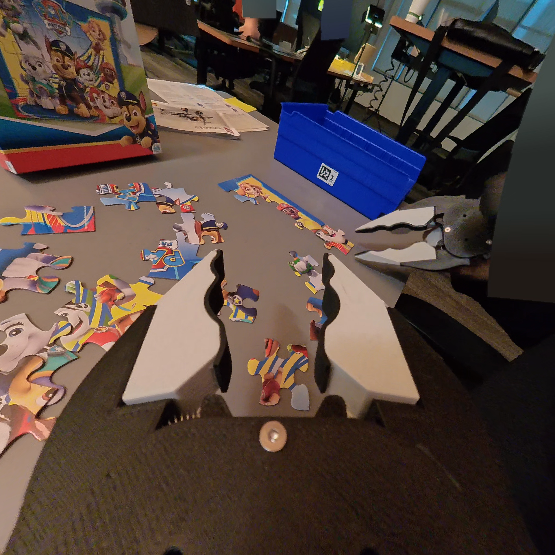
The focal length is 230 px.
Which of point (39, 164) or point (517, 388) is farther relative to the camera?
point (39, 164)

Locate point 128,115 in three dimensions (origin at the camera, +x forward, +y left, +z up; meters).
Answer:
(0.315, 0.201, 0.219)

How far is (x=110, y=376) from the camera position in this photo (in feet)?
0.22

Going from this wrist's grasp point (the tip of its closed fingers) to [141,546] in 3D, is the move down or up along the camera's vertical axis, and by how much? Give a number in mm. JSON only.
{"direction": "down", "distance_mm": 57}

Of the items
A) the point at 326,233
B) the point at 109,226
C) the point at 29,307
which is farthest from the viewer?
the point at 326,233

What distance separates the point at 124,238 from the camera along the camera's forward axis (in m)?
0.26

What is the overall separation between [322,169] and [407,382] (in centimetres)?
48.0

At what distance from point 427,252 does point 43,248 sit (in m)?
0.42

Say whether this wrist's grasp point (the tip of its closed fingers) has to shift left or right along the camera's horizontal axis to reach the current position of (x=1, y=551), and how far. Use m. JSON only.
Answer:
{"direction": "left", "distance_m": 0.133}

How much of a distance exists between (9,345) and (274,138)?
0.64 metres

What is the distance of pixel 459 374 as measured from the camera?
0.37 metres

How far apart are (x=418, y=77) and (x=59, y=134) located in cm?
162.7

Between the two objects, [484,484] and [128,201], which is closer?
[484,484]

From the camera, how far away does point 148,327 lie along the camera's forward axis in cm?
8.2

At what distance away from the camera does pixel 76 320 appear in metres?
0.19

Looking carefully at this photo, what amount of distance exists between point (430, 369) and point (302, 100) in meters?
2.73

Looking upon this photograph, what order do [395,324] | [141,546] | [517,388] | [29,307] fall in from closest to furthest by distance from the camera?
[141,546], [395,324], [29,307], [517,388]

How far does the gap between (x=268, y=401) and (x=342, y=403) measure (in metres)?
0.15

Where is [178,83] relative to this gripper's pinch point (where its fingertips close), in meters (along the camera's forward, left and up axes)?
(0.504, 0.278, 0.533)

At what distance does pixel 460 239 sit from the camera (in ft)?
0.91

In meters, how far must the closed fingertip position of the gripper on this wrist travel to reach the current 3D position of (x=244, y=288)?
0.12

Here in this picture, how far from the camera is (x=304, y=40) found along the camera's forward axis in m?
2.77

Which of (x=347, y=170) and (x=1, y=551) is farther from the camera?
(x=347, y=170)

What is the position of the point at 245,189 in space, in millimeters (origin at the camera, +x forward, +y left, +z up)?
(399, 55, 150)

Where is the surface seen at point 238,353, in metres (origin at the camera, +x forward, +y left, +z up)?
(0.210, 0.036, -0.069)

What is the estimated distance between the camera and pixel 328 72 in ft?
9.48

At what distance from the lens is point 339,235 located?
0.40 metres
